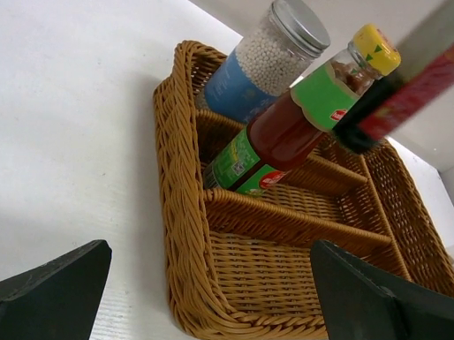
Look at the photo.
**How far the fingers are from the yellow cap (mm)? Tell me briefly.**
Close to 161 millimeters.

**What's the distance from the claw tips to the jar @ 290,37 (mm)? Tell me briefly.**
199 millimeters in a straight line.

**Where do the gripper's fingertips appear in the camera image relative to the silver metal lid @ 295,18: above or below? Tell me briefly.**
The gripper's fingertips appear below the silver metal lid @ 295,18 in the camera image.

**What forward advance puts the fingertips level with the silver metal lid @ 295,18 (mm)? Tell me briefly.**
It's 197 millimeters.

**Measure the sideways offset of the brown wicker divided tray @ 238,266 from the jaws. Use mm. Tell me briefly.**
I'd say 22 millimeters to the right.

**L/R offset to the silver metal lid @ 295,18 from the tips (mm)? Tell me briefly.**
Looks like 63 millimeters to the right.

